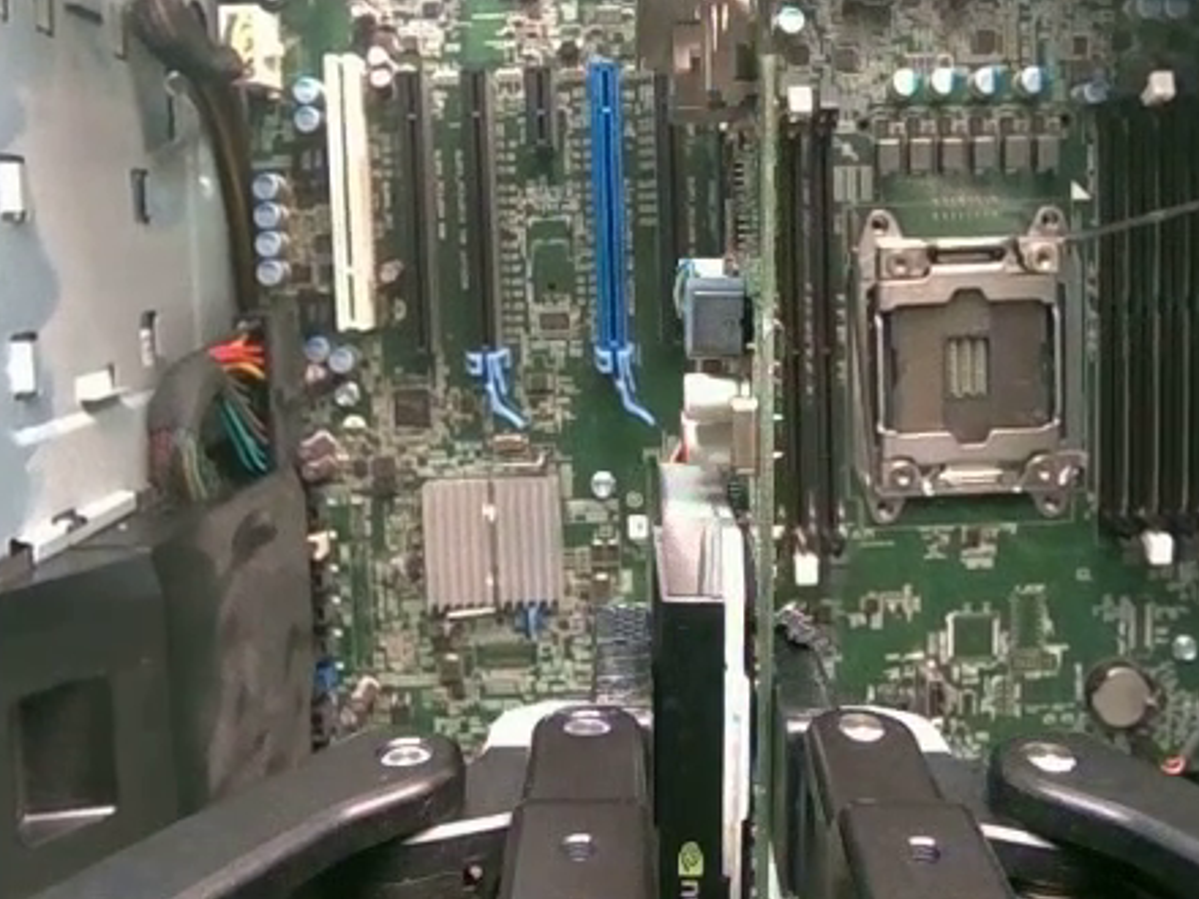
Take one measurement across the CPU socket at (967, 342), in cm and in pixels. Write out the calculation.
Physical span ≈ 8.3 cm
Endpoints: (964, 240), (972, 494)
Span in the image = √((972 - 964)² + (494 - 240)²) = 254 px
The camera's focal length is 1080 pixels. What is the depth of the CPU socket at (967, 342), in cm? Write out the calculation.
Depth = focal length · physical span / span in the image = 1080 · 8.3 / 254 = 35.3 cm
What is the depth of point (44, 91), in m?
0.243
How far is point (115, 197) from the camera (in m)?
0.275
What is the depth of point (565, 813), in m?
0.089
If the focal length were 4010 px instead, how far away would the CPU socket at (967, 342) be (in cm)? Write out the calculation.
Depth = focal length · physical span / span in the image = 4010 · 8.3 / 254 = 131.0 cm
